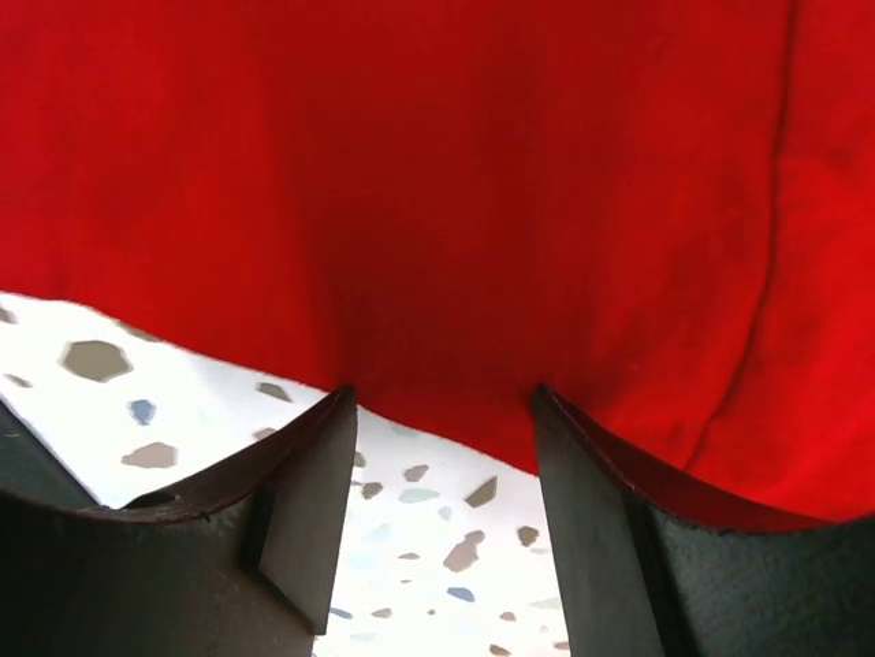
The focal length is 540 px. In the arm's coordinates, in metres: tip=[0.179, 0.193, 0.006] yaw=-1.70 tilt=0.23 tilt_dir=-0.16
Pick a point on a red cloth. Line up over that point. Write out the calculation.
Red cloth: at (442, 205)
Where the gripper would land: (443, 400)
Gap right in the image ≈ 0.001 m
Gap up in the image ≈ 0.058 m
Image right, in the arm's axes = (cos(yaw), sin(yaw)) = (cos(-1.70), sin(-1.70)) = (-0.129, -0.992)
Image up, in the arm's axes = (-sin(yaw), cos(yaw)) = (0.992, -0.129)
Move = gap right × image right + gap up × image up = 0.001 × (-0.129, -0.992) + 0.058 × (0.992, -0.129) = (0.057, -0.008) m
Goal = tip + move = (0.179, 0.193) + (0.057, -0.008) = (0.236, 0.185) m
Length of the move = √(0.057² + (-0.008)²) = 0.058 m
Already lined up (within 0.02 m)? 0.058 ≥ 0.02, so no
